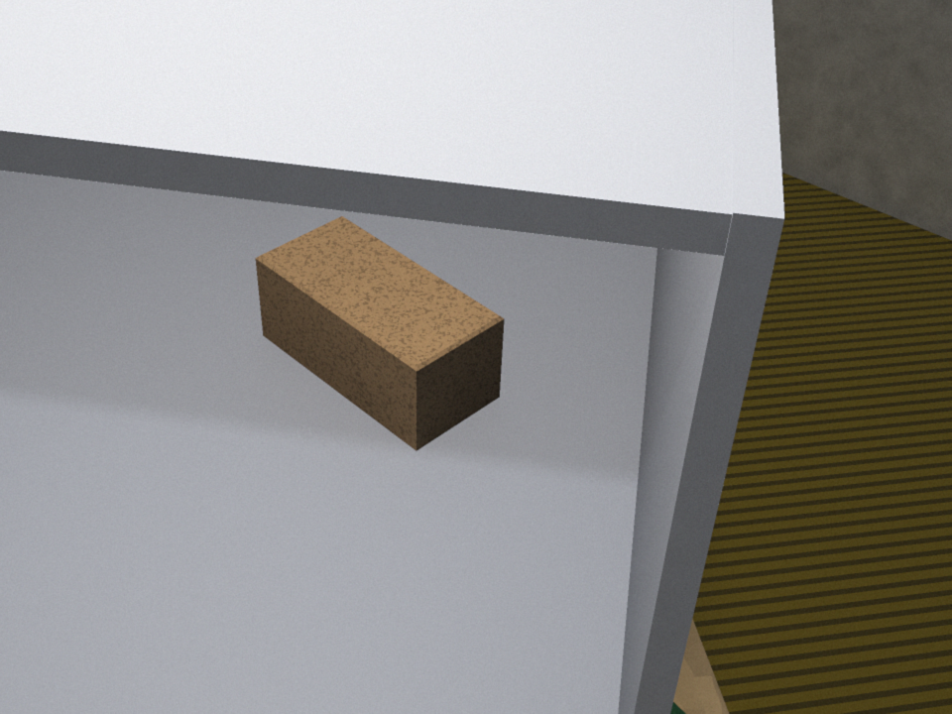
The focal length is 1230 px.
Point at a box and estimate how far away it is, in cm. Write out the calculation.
Location: (381, 330)
Edges: (276, 247), (486, 404)
Apparent size = sqrt((486 - 276)**2 + (404 - 247)**2) = 262 px
True size ~ 6.7 cm
Depth = focal length * true size / apparent size = 1230 * 6.7 / 262 = 31.5 cm
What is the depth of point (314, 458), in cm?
29.7
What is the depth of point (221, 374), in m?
0.32
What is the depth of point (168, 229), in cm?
37.0
